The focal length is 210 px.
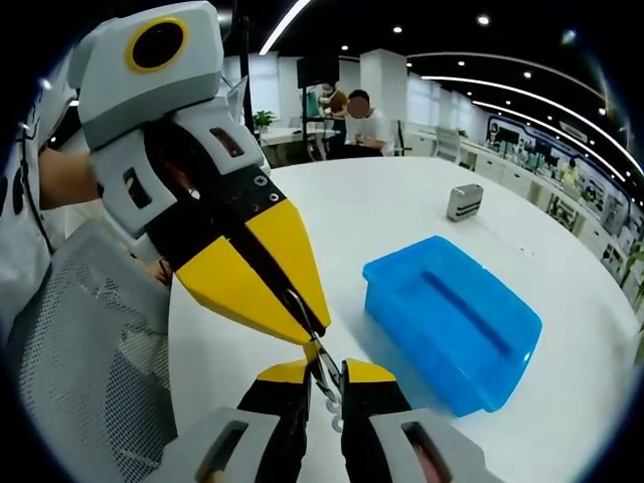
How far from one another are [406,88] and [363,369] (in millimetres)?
4253

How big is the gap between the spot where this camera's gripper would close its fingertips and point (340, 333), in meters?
0.073

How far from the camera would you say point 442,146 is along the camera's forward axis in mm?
2173

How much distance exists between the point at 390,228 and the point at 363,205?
9.6 centimetres

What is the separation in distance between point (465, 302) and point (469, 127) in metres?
6.201

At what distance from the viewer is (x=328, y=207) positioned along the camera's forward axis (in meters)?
0.412

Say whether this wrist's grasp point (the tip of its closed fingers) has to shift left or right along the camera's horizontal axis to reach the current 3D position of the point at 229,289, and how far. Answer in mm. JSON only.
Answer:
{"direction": "left", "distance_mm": 34}

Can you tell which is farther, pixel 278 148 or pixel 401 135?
pixel 278 148

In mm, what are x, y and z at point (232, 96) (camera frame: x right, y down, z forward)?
(-374, -652, 628)

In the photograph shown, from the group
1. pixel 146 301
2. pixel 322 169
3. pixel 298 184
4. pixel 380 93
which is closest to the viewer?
pixel 146 301

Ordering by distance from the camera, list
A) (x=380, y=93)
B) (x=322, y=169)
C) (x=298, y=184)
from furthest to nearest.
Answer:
(x=380, y=93) > (x=322, y=169) > (x=298, y=184)

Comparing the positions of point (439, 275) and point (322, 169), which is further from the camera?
point (322, 169)

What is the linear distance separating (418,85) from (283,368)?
5.413 metres

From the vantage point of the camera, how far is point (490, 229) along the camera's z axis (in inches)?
13.93

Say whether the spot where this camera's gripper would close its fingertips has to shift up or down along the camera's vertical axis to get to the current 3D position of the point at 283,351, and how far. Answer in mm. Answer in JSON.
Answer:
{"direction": "down", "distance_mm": 27}

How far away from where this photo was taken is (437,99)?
348.2 centimetres

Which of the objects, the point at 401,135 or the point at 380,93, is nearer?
the point at 401,135

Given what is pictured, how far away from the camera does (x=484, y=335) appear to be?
0.173m

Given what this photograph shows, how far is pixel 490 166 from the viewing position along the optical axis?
1719 millimetres

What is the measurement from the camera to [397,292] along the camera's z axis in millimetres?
232

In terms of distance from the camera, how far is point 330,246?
310 millimetres

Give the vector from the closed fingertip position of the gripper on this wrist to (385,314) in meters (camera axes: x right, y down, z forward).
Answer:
(0.052, -0.008, 0.058)

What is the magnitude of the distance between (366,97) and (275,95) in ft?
8.842

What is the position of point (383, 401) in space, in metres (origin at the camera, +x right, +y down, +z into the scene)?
(0.022, 0.053, 0.062)

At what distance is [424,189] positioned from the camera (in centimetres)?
51.1

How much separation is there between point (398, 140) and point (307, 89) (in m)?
1.063

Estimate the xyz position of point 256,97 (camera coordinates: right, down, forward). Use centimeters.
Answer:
(-131.4, -304.2, 309.4)
